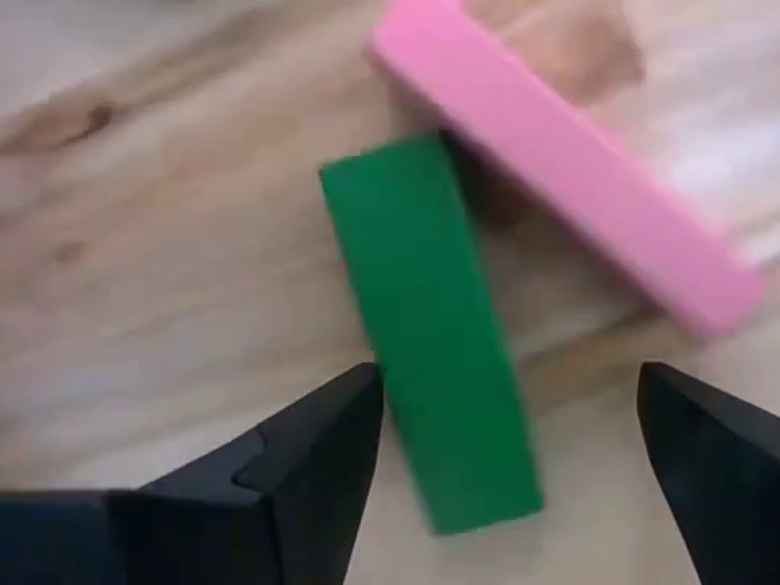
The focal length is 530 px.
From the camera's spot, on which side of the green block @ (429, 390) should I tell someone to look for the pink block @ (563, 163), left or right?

right

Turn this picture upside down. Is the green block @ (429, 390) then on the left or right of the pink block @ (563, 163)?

right

